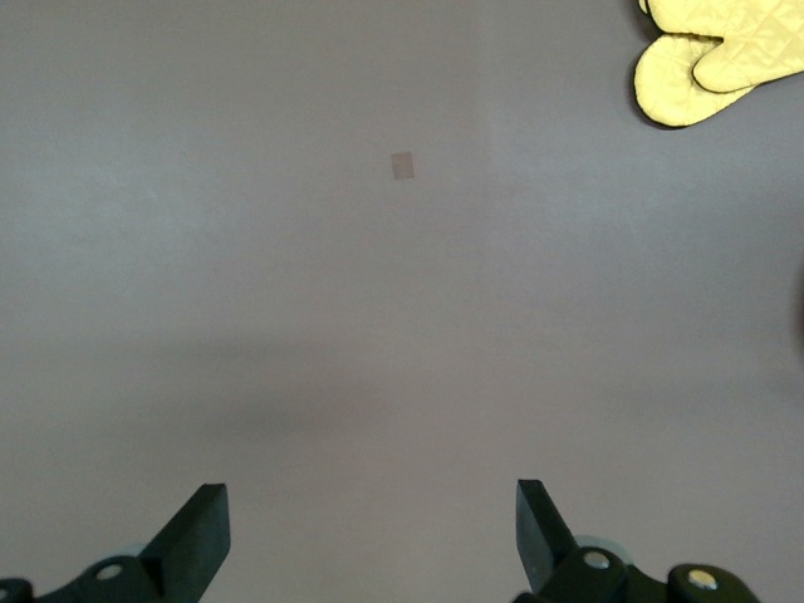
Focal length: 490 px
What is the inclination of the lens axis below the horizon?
approx. 84°
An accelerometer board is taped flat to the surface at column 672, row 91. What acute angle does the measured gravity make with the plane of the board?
approx. 89°
